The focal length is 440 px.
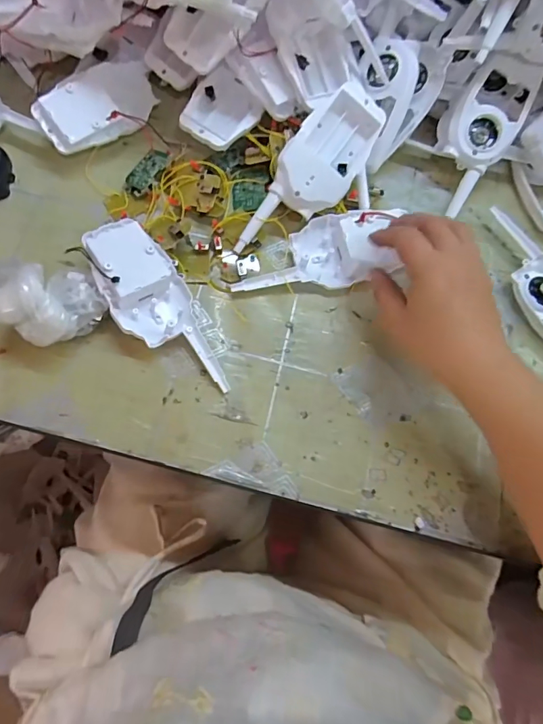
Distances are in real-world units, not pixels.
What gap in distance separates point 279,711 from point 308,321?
26.6cm

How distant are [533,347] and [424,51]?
0.909ft

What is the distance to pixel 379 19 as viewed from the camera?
381 millimetres

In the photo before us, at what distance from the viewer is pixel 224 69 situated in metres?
0.376

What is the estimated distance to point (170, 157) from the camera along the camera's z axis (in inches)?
14.99

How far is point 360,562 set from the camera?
17.96 inches

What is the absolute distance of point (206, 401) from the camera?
345 mm

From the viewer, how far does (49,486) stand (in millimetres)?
874

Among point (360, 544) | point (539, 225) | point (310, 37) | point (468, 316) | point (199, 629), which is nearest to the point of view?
point (468, 316)

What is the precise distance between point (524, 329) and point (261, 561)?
1.102 ft

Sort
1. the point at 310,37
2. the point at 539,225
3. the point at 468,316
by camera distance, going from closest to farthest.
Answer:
the point at 468,316 < the point at 310,37 < the point at 539,225

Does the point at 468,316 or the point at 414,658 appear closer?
the point at 468,316

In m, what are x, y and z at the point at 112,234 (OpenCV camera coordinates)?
(-0.131, -0.105, 0.343)

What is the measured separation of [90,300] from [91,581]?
0.869 ft

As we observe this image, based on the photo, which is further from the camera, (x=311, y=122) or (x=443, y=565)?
(x=443, y=565)

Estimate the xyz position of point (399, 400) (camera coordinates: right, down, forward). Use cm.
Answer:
(10.2, 3.0, 36.5)

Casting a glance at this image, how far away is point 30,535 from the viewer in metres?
0.811

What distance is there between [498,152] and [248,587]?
0.440m

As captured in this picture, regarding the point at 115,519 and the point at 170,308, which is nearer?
the point at 170,308

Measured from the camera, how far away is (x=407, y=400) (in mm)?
366

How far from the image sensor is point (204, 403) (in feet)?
1.131

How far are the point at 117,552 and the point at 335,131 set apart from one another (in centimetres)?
43.7

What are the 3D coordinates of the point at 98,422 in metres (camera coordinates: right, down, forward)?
(-0.134, 0.046, 0.330)
